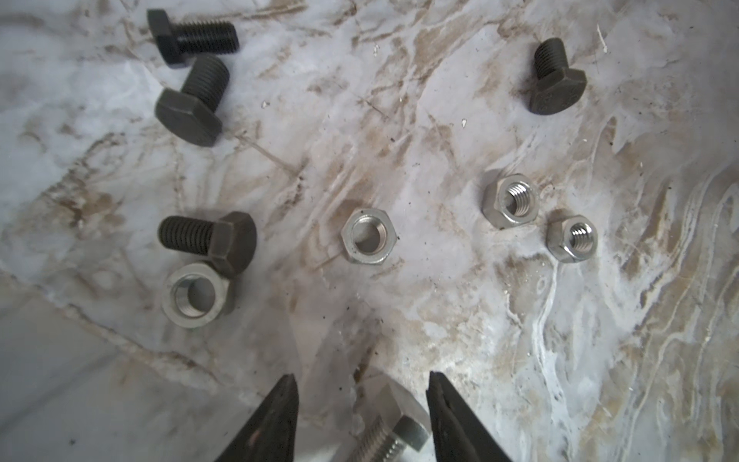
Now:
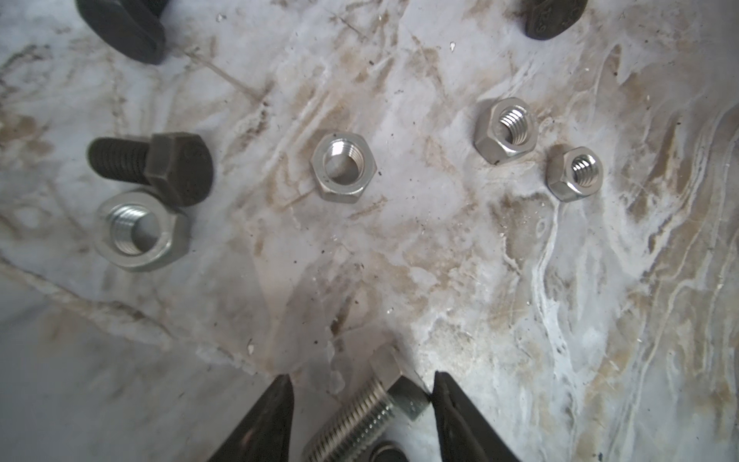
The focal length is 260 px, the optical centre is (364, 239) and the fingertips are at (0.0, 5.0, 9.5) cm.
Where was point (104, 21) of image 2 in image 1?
[174, 121]
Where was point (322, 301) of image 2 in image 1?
[346, 352]
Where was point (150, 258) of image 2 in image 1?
[207, 320]
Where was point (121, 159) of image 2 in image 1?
[186, 237]
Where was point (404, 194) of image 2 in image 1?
[419, 256]
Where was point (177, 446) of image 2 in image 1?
out of view
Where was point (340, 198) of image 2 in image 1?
[365, 263]
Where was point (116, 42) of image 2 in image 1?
[181, 133]
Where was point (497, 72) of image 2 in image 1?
[504, 145]
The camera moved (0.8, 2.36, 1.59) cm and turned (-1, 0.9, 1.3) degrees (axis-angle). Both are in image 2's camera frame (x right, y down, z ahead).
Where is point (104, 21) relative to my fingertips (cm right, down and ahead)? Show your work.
In image 1: (174, 121)
Lens distortion: small
With the camera's turn undone = (174, 121) rotated by (1, -0.9, -1.3) degrees = (163, 119)
Disparity in y = 119 - 21 = 98 px
Pixels from centre = 119 - 239 = -120 px
Depth = (focal length × move down - pixels from centre × move ahead) / disparity = (260 × 2.36 - (-120) × 1.59) / 98 = (613.6 - (-190.8)) / 98 = 804.4 / 98 = 8.2 cm
Right of the camera ≈ -8.2 cm
Down from the camera ≈ -6.5 cm
From the fingertips = (right, down, depth) - fingertips = (-8.2, -6.5, 8.2) - (0.0, 5.0, 9.5) = (-8.2, -11.5, -1.3) cm
Is that point where the fingertips would close? no
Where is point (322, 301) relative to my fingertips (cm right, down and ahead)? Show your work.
In image 1: (346, 352)
Lens distortion: small, but non-square pixels can throw off triangulation
Depth by eye ≈ 10.5 cm
Right of the camera ≈ -1.7 cm
Down from the camera ≈ 2.3 cm
From the fingertips = (right, down, depth) - fingertips = (-1.7, 2.3, 10.5) - (0.0, 5.0, 9.5) = (-1.7, -2.7, 1.0) cm
Is that point where the fingertips would close? no
